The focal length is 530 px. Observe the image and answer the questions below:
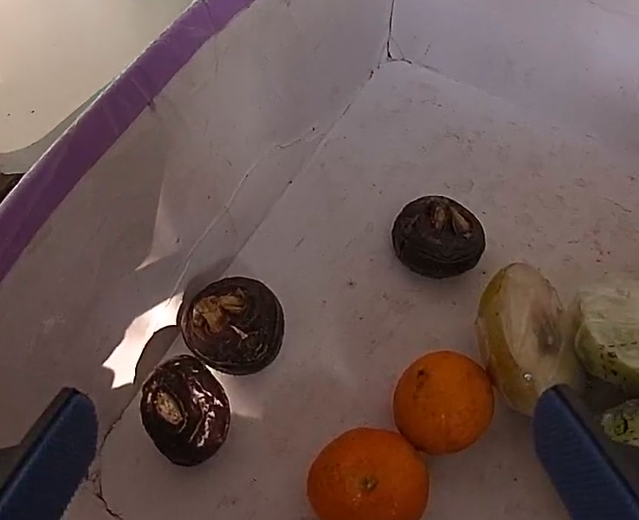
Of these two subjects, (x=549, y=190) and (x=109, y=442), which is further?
(x=549, y=190)

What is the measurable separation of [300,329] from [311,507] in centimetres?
7.4

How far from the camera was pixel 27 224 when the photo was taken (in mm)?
121

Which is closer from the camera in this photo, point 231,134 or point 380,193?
point 231,134

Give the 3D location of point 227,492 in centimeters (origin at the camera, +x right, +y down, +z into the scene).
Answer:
(-3.5, 8.8, 18.8)

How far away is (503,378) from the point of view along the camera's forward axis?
174 mm

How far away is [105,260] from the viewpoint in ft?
0.521

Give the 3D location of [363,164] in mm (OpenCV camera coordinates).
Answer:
(22, -49, 269)

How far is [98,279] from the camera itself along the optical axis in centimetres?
15.9

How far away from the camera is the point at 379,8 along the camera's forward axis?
26.6 centimetres

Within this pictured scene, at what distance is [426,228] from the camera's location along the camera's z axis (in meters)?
0.224

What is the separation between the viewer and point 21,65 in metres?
0.292

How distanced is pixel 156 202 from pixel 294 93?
9.4 cm

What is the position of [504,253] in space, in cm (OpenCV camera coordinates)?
(8.7, -0.3, 24.2)

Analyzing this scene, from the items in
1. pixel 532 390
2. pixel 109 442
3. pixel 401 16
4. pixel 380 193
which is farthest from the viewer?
pixel 401 16

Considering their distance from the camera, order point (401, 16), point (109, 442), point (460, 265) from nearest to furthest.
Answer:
point (109, 442), point (460, 265), point (401, 16)

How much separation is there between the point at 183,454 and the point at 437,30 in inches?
10.05

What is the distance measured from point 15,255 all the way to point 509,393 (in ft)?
0.524

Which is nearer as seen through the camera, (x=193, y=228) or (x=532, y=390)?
(x=532, y=390)

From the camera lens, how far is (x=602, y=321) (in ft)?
0.584

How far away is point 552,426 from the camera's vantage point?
0.100 meters

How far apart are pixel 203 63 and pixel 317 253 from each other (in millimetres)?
104

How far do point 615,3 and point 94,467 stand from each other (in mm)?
325
